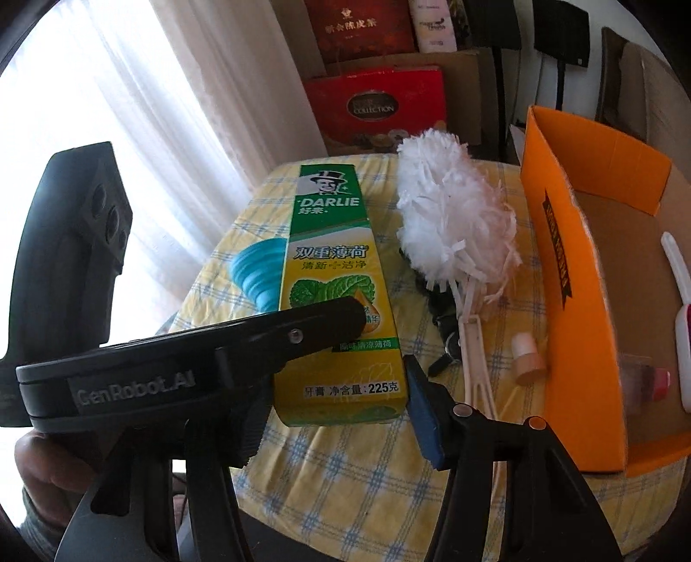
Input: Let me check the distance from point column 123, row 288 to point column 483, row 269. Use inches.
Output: 21.2
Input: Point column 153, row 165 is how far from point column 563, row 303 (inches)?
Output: 20.2
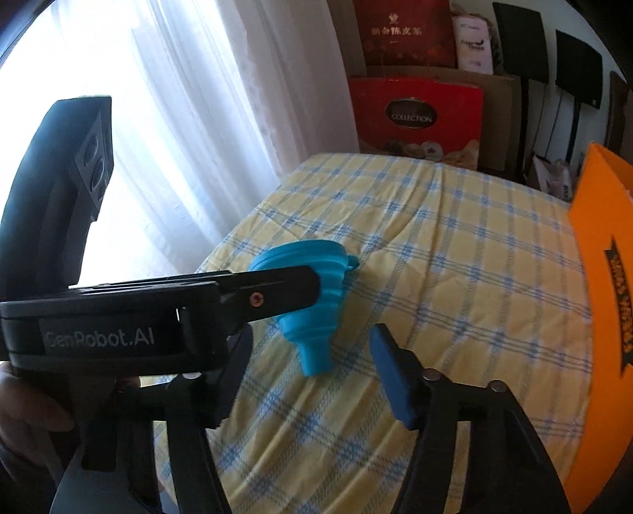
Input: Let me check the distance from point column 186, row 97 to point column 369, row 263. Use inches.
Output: 12.6
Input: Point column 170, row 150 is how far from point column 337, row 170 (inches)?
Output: 9.9
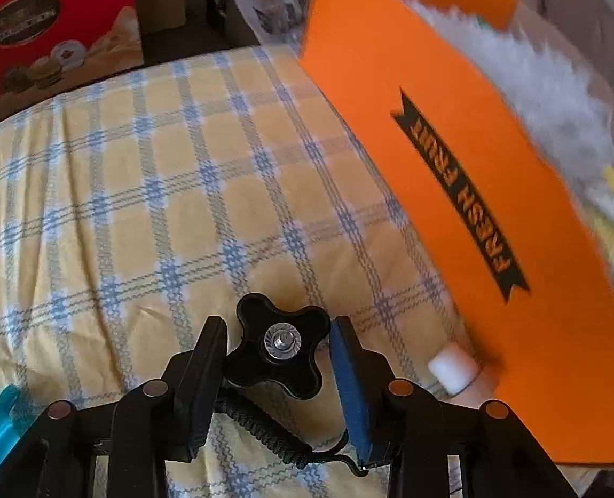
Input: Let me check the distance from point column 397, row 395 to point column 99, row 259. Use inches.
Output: 5.2
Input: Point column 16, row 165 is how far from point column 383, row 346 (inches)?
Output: 8.8
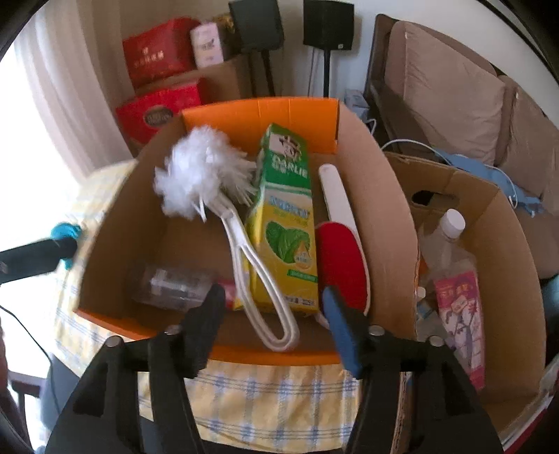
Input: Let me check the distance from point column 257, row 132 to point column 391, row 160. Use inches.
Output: 7.4
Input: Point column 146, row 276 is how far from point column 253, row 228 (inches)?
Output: 4.7
